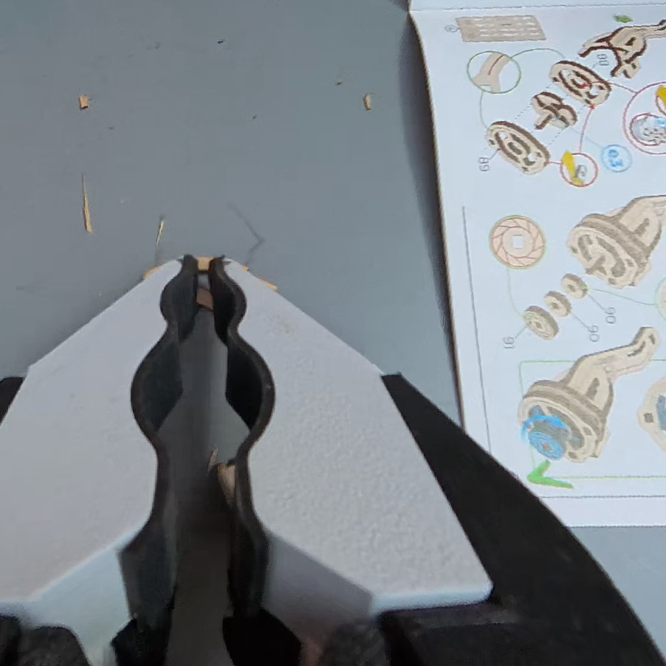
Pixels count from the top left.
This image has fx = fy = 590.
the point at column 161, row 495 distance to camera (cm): 7.4
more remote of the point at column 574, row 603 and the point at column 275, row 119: point at column 275, row 119
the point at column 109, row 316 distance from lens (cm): 10.4
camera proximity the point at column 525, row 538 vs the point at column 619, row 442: point at column 525, row 538
